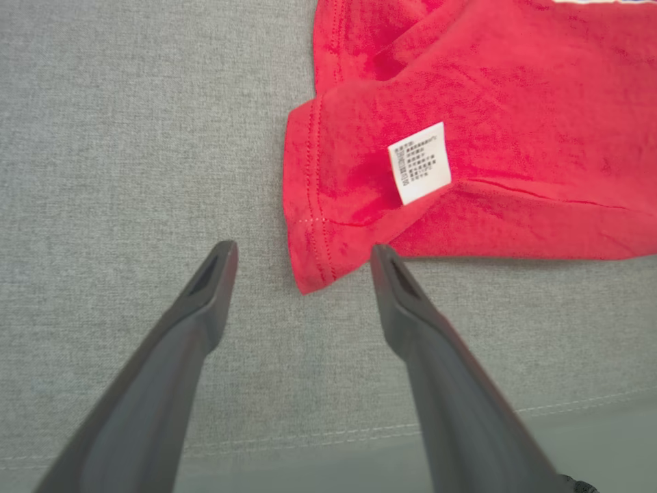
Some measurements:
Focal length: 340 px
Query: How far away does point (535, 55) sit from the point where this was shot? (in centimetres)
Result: 18.2 cm.
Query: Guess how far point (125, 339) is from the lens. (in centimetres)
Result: 14.7 cm.
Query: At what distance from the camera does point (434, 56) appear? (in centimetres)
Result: 16.4 cm.
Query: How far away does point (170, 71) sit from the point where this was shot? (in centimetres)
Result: 16.9 cm.
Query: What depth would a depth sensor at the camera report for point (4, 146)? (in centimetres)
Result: 14.1 cm.
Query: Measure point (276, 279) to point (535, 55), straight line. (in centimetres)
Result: 18.1 cm.
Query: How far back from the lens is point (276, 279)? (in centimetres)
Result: 16.7 cm.
